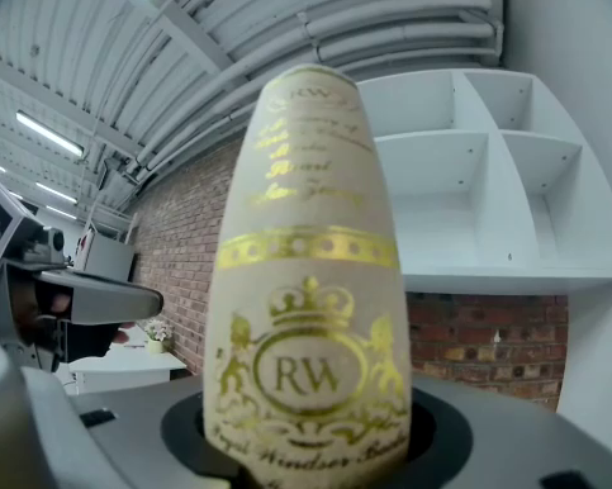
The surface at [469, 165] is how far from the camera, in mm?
Roughly 398 mm
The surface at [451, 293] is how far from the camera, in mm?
Roughly 450 mm
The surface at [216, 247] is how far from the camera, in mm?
Roughly 1089 mm
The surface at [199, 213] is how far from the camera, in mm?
Roughly 1336 mm
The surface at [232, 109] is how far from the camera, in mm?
Roughly 1372 mm
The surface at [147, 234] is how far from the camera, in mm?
Roughly 1857 mm
